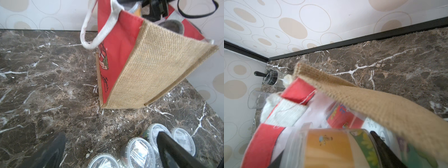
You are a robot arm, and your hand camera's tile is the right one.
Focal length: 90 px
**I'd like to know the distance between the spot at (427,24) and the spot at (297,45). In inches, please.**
Straight line: 20 inches.

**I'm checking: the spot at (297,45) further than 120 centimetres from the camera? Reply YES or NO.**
NO

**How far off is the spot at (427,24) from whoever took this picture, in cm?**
Somewhere near 25 centimetres.

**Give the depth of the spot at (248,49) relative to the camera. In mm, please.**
Looks like 579 millimetres.

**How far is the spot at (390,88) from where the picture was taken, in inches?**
Around 10 inches.

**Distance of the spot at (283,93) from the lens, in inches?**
Roughly 4 inches.

